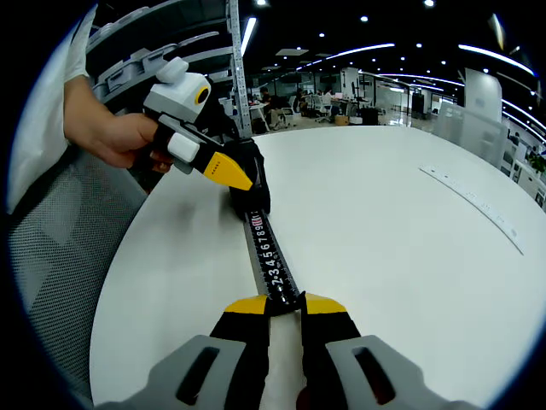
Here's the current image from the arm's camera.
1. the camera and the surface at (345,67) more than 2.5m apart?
yes
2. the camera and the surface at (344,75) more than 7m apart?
no
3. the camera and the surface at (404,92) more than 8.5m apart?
no
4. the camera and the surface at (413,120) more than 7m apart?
no
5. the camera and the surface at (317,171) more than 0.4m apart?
no
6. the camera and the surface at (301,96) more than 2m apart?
yes
